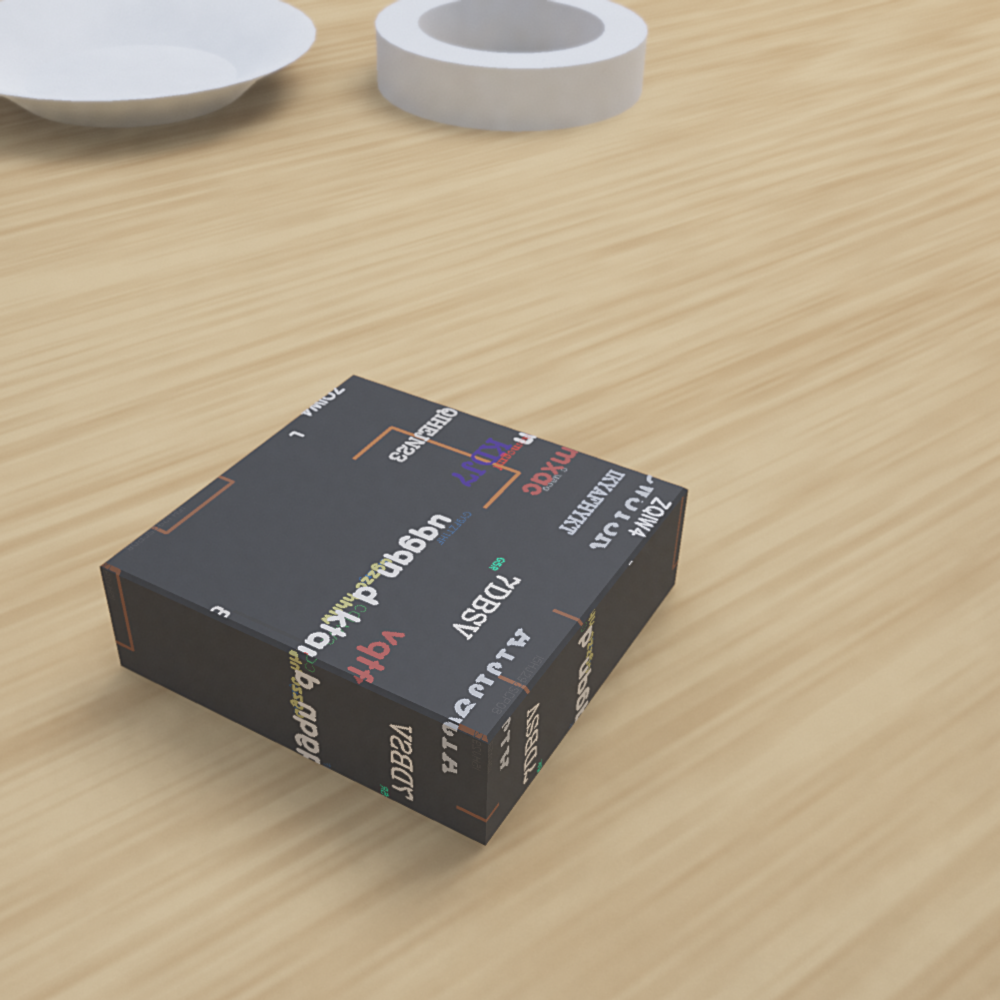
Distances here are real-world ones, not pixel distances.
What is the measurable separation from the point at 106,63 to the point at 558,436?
0.316 meters

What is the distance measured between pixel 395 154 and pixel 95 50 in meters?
0.164

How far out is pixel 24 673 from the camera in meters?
0.245

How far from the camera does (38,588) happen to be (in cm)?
26.5

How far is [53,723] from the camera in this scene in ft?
0.772

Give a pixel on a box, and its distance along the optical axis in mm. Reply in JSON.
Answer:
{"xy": [402, 595], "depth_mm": 226}

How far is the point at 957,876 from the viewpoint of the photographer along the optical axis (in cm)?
21.3

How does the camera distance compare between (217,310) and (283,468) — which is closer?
(283,468)

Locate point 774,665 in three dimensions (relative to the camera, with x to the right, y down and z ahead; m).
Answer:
(0.055, 0.033, 0.252)

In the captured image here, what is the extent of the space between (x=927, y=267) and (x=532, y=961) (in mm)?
278

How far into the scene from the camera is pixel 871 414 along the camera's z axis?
0.328 meters

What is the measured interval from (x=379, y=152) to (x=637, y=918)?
1.079ft

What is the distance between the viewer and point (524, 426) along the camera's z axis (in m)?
0.319

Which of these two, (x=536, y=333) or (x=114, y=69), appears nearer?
(x=536, y=333)

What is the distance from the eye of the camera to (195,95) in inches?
17.90

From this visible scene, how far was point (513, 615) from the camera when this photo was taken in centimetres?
22.2

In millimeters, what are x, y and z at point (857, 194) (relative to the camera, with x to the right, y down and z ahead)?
(125, -107, 441)

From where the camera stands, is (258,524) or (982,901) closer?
(982,901)
